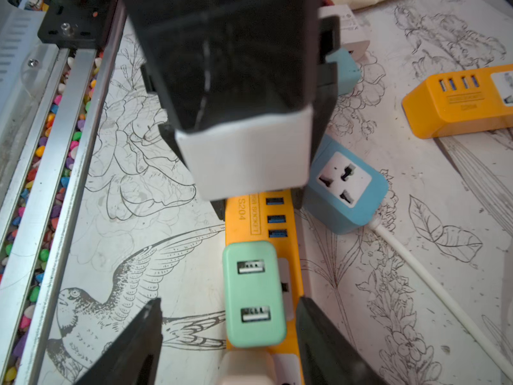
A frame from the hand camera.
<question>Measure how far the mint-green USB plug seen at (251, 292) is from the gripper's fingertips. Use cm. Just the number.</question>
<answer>1.2</answer>
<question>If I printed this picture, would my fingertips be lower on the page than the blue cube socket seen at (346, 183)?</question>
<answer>yes</answer>
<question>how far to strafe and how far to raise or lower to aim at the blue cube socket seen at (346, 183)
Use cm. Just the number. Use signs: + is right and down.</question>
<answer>+8.8, -1.8</answer>
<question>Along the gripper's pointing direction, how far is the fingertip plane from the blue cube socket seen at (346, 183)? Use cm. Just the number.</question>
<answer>8.8</answer>
